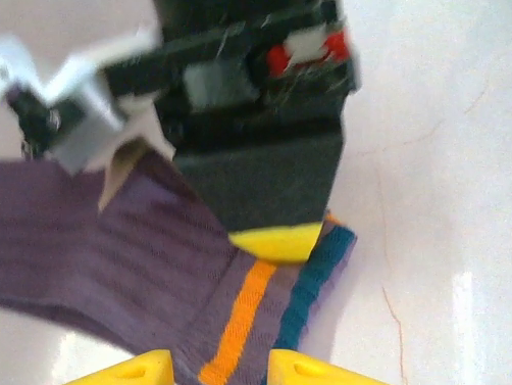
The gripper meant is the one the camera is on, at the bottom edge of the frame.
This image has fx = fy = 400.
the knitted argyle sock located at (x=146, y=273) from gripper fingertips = 93 mm.
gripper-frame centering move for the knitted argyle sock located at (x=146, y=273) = 32 mm to the left, then 27 mm down.
